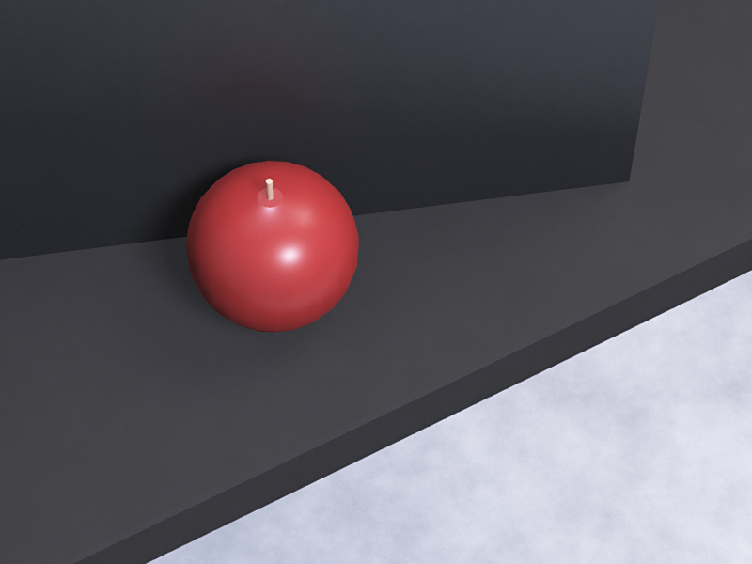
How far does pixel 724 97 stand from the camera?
3.091 feet

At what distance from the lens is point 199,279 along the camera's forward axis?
2.744 feet

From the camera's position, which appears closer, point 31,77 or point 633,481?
point 31,77

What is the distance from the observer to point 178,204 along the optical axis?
34.49 inches

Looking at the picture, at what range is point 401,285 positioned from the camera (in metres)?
0.88

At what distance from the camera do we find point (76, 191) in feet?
2.82

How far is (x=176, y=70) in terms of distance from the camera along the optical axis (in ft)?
2.66

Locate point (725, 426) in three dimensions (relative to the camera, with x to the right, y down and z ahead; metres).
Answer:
(0.276, 0.114, 1.673)

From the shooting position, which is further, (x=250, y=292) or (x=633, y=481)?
(x=633, y=481)

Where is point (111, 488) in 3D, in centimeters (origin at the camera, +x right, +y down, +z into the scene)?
(-10.3, 8.0, 82.2)

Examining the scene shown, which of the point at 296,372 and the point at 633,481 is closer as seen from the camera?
the point at 296,372

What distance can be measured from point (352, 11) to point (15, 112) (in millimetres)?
136

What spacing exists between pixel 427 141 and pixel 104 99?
5.39 inches

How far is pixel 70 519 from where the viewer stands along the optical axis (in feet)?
2.67

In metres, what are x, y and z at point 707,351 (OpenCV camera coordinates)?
(0.269, 0.056, 1.715)

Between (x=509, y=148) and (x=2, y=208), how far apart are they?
210 millimetres

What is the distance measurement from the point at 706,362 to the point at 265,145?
3.010 feet

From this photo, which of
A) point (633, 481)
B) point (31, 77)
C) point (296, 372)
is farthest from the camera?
point (633, 481)

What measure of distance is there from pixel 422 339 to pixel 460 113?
0.09 meters

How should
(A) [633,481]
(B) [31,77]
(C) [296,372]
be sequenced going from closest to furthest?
(B) [31,77] < (C) [296,372] < (A) [633,481]

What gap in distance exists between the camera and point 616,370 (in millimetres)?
1703

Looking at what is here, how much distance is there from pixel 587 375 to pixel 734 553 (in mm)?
191

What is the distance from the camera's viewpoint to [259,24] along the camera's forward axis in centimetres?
79.7
